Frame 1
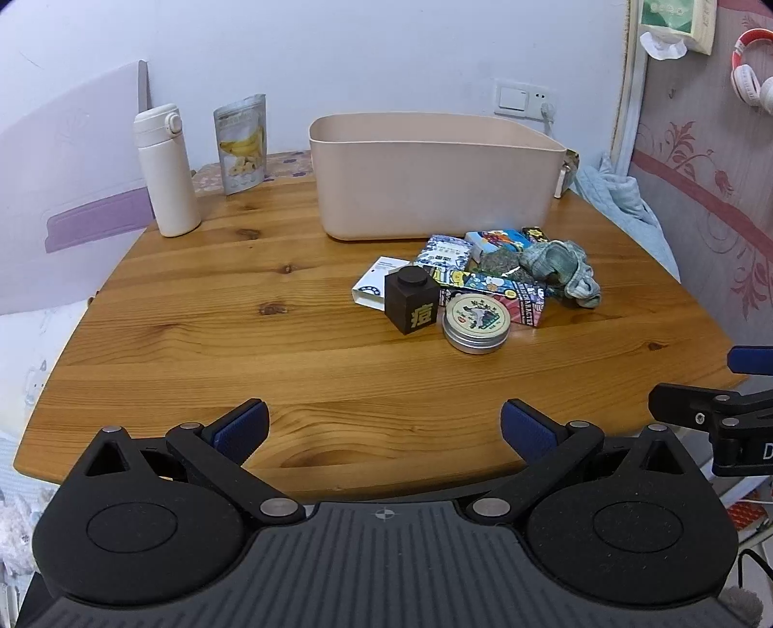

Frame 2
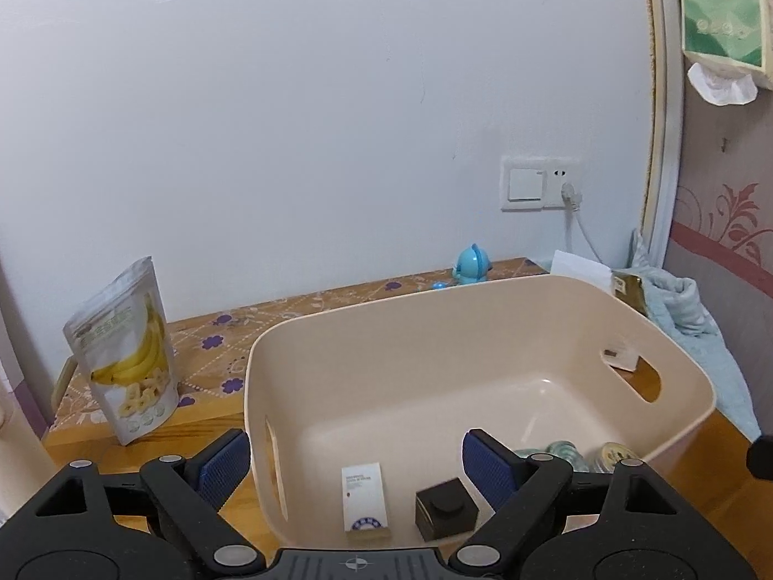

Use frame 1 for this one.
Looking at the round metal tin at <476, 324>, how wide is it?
52 mm.
